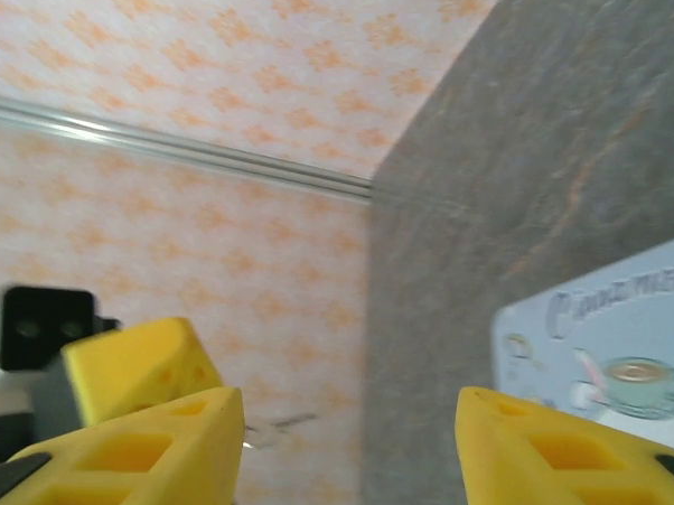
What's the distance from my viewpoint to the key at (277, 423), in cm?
The camera is 70.3 cm from the key at (277, 423).

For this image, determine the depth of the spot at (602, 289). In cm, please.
I'd say 19.0 cm.

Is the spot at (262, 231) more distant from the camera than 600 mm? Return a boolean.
true

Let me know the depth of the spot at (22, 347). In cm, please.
About 19.6 cm.

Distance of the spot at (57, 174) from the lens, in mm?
About 737 mm.

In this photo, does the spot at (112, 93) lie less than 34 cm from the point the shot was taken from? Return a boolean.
false

